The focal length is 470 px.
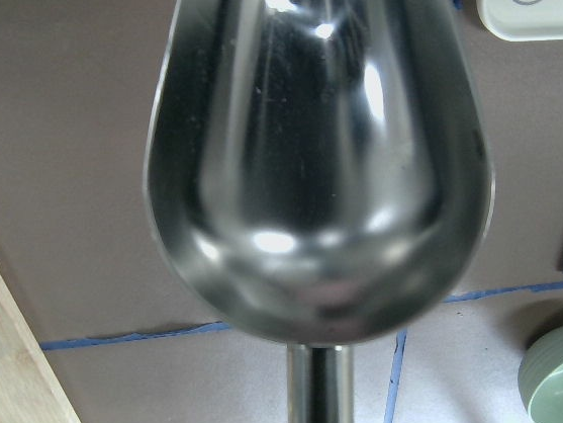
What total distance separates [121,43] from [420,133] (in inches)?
8.74

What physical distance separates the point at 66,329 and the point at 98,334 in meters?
0.027

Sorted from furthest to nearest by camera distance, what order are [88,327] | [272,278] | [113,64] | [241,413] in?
[241,413]
[88,327]
[113,64]
[272,278]

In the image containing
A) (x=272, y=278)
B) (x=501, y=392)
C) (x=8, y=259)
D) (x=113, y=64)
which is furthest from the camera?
(x=501, y=392)

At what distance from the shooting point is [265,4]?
0.156 m

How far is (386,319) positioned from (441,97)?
75 millimetres

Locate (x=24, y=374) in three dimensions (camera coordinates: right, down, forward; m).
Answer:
(-0.223, 0.142, 0.403)

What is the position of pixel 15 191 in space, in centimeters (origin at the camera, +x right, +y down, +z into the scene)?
(-19.1, -1.4, 33.4)

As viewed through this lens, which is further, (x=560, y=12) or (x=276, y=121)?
(x=560, y=12)

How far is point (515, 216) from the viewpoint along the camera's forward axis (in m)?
0.417

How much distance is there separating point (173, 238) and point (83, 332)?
0.322 meters

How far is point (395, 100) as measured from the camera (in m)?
0.151

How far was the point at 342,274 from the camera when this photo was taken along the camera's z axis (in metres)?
0.133

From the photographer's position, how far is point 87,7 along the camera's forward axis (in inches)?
11.12

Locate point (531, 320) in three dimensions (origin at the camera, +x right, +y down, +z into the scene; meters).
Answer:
(0.262, 0.114, 0.491)

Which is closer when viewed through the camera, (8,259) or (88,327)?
(8,259)

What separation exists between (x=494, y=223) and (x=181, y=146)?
0.353 metres

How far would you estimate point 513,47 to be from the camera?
13.25 inches

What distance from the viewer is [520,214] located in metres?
0.417

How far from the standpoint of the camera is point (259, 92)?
150 mm

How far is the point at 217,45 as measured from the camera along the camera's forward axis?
0.150m

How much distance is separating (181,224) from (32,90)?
225 mm

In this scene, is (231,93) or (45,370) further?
(45,370)
